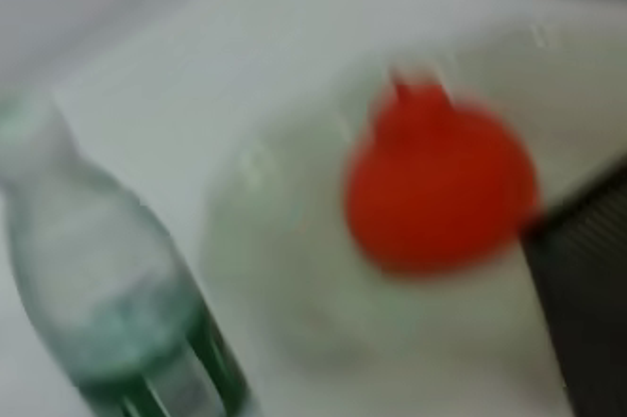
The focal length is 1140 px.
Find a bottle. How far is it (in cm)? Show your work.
Location: (114, 302)
Edge pixels: (39, 337), (180, 259)
Span in pixels = √((180 - 39)² + (337 - 259)²) = 161 px
Physical span ≈ 5.7 cm
Distance = focal length × physical span / span in pixels = 1140 × 5.7 / 161 = 40.4 cm
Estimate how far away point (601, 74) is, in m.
0.53
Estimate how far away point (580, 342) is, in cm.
34.2
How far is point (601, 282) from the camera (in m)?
0.32
